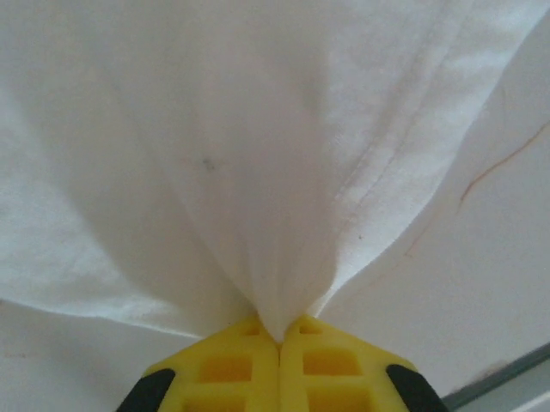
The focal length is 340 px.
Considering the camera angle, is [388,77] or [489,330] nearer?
[388,77]

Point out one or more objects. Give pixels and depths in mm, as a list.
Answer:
- shirt [259,129]: 76 mm

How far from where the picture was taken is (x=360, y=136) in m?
0.079

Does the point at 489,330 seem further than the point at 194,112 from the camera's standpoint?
Yes

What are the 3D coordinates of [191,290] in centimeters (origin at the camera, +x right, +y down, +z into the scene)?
(-2.2, 2.2, 8.8)

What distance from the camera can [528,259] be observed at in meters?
0.096

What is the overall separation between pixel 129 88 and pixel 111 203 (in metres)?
0.027

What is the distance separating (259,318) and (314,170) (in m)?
0.040

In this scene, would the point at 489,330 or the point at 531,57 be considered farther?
the point at 489,330

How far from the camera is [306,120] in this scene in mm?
76

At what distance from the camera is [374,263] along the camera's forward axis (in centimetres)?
9.0

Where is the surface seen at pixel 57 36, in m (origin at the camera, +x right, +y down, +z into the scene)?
(-0.043, -0.033, 0.066)

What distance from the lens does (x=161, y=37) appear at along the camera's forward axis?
68 mm

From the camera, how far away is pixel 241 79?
0.238ft

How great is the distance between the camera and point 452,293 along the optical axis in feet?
0.318

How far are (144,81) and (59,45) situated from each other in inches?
0.67

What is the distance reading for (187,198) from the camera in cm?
8.0
